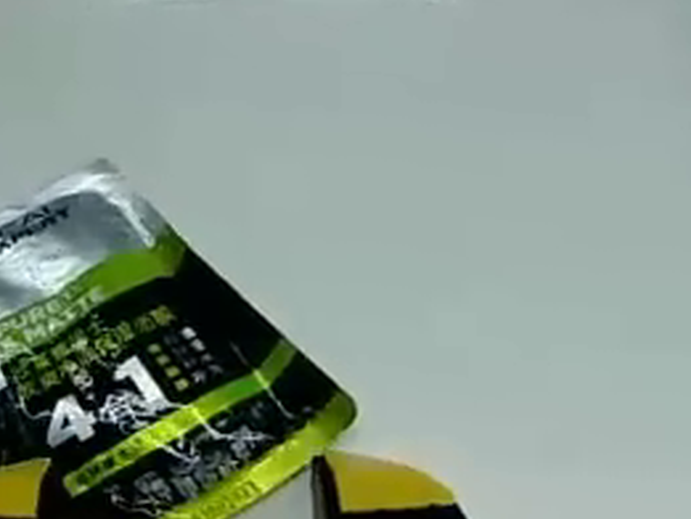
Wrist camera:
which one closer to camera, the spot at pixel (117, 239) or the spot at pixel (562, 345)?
spot at pixel (562, 345)
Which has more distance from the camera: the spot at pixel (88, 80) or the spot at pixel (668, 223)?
spot at pixel (88, 80)
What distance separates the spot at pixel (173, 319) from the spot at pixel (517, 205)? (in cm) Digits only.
12.6
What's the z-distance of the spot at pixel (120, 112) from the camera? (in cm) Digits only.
24.9
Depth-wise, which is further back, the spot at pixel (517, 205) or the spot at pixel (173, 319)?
spot at pixel (517, 205)
